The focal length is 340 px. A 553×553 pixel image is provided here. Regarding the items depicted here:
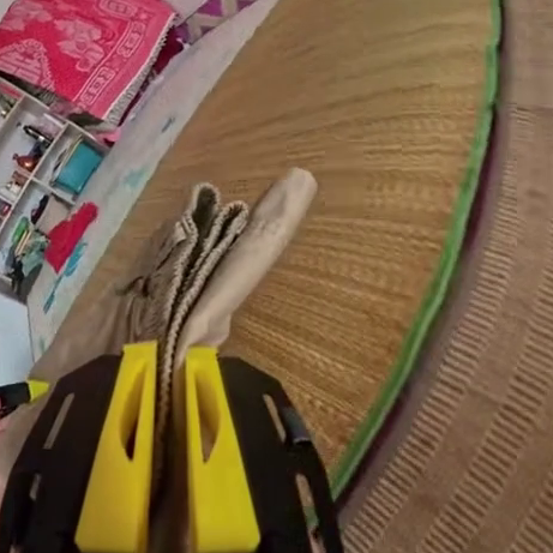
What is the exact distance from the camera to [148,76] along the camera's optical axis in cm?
252.4

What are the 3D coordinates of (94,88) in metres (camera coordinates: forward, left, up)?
(2.264, 1.282, 1.543)

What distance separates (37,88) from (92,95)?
0.49 metres

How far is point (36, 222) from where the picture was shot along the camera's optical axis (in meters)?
2.59

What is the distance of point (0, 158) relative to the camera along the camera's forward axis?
235.3 cm

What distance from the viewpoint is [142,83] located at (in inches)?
98.06

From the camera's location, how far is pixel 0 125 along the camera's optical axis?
2.25 m

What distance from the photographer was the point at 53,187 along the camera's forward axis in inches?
103.13

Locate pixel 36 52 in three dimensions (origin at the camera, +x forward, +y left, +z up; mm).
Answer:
(2012, 1682, 1910)

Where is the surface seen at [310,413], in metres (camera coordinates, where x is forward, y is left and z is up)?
(0.334, -0.038, -0.135)

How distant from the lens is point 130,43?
2.31 meters

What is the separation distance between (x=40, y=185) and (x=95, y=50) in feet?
4.13

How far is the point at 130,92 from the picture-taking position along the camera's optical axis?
7.966ft

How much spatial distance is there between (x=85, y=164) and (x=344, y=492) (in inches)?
127.44

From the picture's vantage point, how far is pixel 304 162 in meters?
0.61
